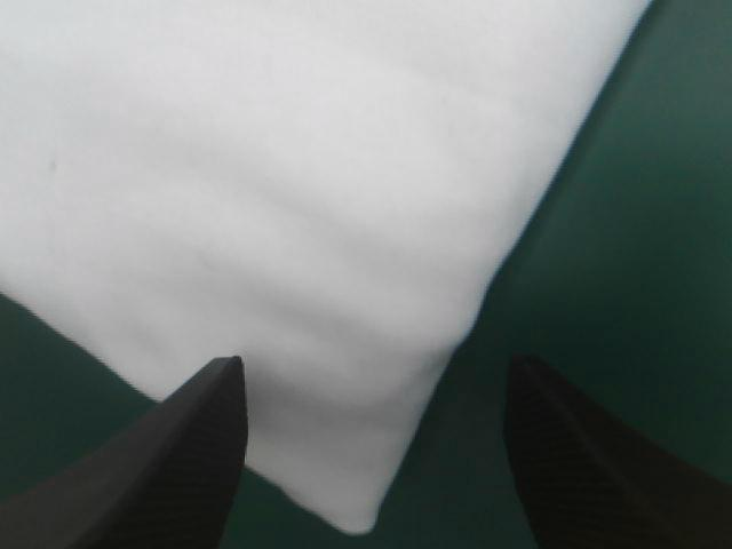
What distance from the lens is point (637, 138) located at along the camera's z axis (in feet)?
0.412

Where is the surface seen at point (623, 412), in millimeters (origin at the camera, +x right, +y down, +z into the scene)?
(60, 38, 132)

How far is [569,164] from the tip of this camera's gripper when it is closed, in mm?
70

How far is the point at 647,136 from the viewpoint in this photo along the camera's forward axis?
0.125 metres

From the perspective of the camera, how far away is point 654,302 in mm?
127

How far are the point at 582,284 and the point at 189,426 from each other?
93 mm

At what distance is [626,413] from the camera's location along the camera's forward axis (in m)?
0.132

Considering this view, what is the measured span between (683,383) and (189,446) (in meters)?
0.104

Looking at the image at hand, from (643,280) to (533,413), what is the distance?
0.046 m

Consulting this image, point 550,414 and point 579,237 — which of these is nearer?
point 550,414

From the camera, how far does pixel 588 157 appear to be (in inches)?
5.14

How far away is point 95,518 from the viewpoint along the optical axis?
65mm

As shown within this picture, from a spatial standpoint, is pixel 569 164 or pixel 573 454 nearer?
pixel 573 454

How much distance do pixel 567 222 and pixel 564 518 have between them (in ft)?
0.221

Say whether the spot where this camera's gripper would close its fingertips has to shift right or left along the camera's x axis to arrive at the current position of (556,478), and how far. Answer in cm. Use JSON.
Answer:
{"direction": "right", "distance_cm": 3.0}

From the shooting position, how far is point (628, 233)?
12.8 centimetres

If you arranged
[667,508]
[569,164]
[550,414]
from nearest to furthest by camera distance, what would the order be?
[667,508] → [550,414] → [569,164]

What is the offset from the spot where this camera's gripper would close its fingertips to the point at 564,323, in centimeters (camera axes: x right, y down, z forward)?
(4.7, -1.4, 1.4)

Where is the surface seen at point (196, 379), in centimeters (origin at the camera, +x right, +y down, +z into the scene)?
(-3.2, 2.5, 10.7)

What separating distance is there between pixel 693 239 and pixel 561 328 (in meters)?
0.035

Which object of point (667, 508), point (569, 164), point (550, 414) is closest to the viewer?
point (667, 508)

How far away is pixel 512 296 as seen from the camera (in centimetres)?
14.2

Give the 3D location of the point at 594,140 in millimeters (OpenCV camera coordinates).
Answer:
(52, -25, 130)

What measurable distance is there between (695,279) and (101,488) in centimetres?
11.9

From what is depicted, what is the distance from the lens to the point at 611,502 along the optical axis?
2.92 inches

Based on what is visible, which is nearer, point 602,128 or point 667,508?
point 667,508
